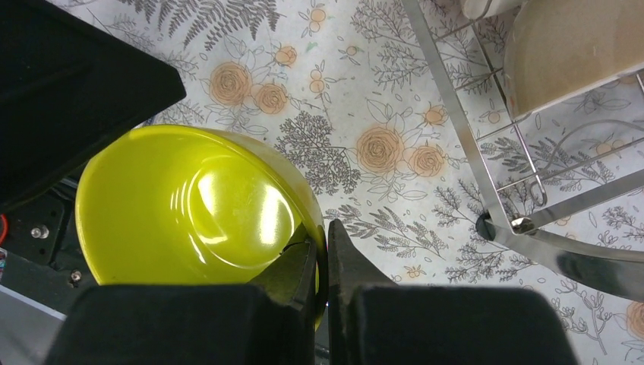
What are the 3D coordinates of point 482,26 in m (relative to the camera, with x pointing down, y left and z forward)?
(-0.132, -0.130, 0.268)

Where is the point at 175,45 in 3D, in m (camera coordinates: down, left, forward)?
(-0.130, 0.139, 0.301)

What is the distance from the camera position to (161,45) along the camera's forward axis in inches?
11.91

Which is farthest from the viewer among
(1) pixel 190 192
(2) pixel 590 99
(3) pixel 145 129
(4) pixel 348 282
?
(2) pixel 590 99

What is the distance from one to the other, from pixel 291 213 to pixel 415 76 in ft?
0.590

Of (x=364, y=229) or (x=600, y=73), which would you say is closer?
(x=600, y=73)

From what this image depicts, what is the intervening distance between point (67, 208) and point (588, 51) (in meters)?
0.417

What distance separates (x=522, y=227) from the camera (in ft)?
0.684

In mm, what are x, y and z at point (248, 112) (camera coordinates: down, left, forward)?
(-67, 69, 296)

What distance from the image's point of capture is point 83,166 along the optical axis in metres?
0.321

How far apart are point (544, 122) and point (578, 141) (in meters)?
0.031

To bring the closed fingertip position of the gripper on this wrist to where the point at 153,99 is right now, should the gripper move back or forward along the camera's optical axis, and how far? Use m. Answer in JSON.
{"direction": "back", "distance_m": 0.028}

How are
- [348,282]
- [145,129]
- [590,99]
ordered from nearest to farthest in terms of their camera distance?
[348,282] < [145,129] < [590,99]

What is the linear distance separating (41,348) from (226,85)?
329 mm

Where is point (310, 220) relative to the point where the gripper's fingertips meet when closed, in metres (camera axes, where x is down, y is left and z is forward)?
(-0.006, 0.004, -0.034)

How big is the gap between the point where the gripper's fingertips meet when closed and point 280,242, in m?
0.033

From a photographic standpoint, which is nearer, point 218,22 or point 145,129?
point 145,129

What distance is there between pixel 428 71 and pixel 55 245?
0.388 m

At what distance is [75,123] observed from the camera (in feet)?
0.333

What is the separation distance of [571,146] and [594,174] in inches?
1.14

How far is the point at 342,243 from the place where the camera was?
11.1 cm

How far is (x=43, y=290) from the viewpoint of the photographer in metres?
0.328

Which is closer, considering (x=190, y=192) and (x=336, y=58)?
(x=190, y=192)

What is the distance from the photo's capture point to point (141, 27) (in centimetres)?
30.4

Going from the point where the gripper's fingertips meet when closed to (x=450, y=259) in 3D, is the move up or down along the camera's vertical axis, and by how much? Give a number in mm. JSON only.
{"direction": "down", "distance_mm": 45}

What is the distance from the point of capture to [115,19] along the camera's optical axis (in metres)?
0.307

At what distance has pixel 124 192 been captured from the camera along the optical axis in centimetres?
15.1
